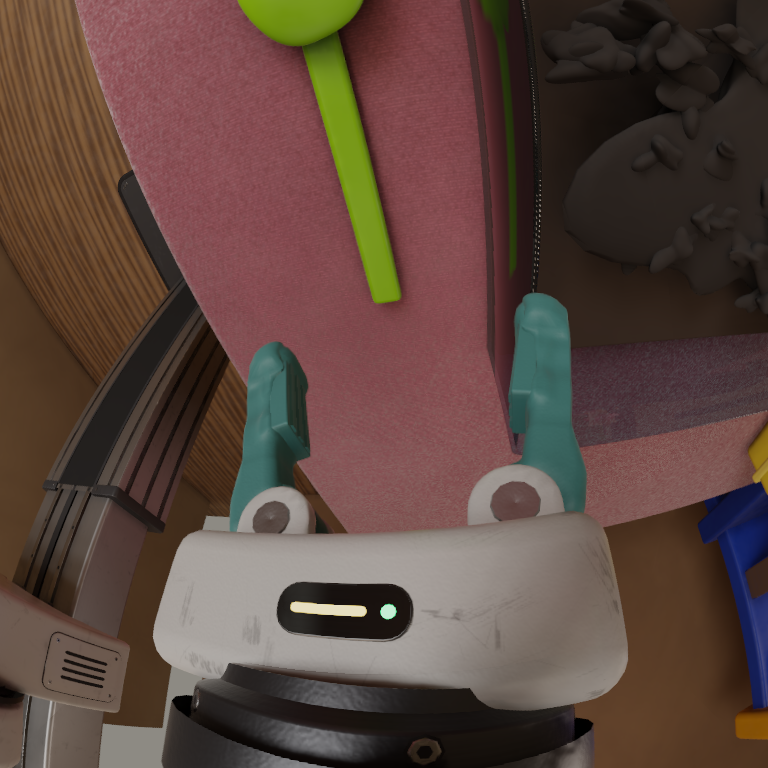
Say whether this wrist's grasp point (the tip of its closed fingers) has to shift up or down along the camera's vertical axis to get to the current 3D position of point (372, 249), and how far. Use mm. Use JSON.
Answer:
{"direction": "up", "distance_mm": 95}

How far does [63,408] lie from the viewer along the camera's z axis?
132.1 centimetres

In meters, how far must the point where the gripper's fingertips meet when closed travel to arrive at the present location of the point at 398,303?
0.22

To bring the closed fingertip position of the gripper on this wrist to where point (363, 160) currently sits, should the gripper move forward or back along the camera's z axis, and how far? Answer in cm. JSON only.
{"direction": "forward", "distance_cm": 11.1}

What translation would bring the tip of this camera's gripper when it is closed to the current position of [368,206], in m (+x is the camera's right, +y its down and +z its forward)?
(-0.018, -0.121, 0.137)

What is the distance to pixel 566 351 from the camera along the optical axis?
8.8 centimetres

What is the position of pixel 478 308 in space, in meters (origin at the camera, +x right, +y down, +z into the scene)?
(0.089, -0.071, 0.334)

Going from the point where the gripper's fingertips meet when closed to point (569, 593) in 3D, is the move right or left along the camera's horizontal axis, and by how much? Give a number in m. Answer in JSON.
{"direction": "right", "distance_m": 0.016}

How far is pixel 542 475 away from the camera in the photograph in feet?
0.21

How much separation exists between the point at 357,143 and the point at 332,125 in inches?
0.89

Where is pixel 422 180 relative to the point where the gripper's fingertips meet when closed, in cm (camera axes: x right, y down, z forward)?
(2.3, -14.1, 13.0)

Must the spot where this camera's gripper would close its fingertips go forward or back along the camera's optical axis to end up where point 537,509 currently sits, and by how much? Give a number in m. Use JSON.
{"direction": "back", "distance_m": 0.063}

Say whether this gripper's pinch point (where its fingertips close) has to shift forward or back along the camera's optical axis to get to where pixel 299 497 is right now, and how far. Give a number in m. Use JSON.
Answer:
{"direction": "back", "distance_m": 0.046}

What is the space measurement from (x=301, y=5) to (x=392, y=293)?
0.789ft

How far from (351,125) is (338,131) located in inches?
0.40

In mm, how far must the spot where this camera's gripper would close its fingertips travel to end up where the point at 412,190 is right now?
192

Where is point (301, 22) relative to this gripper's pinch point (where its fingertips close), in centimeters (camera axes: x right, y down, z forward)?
(-5.7, -20.7, 2.2)

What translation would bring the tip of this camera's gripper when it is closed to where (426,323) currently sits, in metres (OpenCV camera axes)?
(0.034, -0.044, 0.227)

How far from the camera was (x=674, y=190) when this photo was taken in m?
0.17

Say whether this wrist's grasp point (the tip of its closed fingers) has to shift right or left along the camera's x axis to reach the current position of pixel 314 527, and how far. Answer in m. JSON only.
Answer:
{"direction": "left", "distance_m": 0.021}
